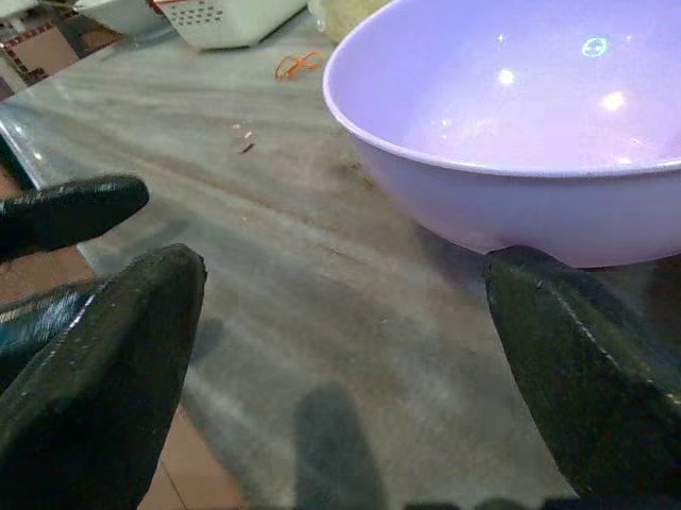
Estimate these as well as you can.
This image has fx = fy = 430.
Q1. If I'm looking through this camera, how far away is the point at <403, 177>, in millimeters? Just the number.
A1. 98

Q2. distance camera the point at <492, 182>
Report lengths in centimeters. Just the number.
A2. 8.0

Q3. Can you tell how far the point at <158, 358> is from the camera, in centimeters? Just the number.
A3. 7.0

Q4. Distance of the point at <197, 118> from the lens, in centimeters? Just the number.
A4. 33.1

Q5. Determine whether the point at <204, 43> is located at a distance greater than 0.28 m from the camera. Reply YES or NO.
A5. YES

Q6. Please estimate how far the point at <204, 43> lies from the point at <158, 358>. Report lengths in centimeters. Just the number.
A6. 44.9

